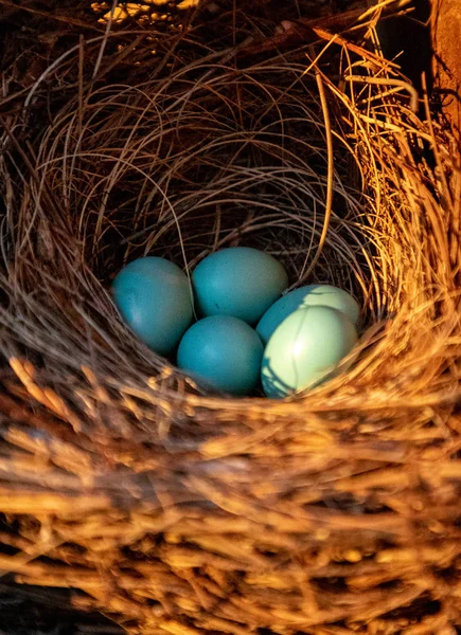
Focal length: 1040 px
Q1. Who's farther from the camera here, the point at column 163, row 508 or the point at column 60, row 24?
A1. The more distant is the point at column 60, row 24.

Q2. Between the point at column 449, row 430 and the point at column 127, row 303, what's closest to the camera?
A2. The nearer one is the point at column 449, row 430.

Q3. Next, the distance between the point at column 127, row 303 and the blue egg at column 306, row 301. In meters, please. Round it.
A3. Straight line: 0.04 m.

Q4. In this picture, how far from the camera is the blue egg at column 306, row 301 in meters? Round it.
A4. It's 0.22 m away.

